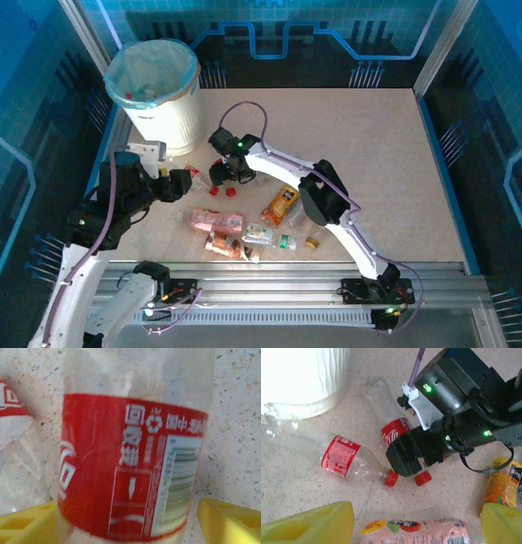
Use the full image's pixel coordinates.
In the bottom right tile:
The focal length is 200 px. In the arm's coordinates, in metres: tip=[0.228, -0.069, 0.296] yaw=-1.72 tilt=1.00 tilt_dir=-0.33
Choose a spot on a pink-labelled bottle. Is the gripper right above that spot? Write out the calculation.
Pink-labelled bottle: at (414, 540)
Spot straight below the gripper: (374, 536)
Gap right in the image ≈ 0.058 m
Gap up in the image ≈ -0.004 m
Image right, in the arm's axes = (cos(yaw), sin(yaw)) = (cos(-1.72), sin(-1.72)) = (-0.149, -0.989)
Image up, in the arm's axes = (-sin(yaw), cos(yaw)) = (0.989, -0.149)
Move = gap right × image right + gap up × image up = 0.058 × (-0.149, -0.989) + (-0.004) × (0.989, -0.149) = (-0.013, -0.057) m
Target = tip + move = (0.228, -0.069) + (-0.013, -0.057) = (0.215, -0.126) m
Length of the move = √((-0.013)² + (-0.057)²) = 0.058 m
Lined up (within 0.02 m)? 0.058 ≥ 0.02, so no
